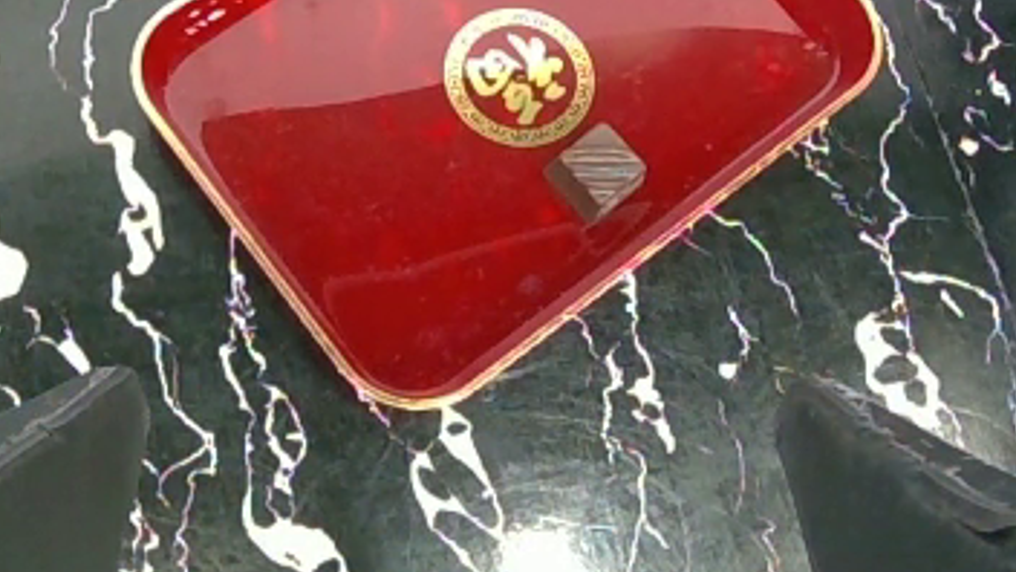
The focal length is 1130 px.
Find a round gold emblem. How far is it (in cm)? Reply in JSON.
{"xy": [515, 70], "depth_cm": 41.2}
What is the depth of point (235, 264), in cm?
38.0
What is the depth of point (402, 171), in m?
0.40
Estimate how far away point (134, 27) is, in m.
0.40
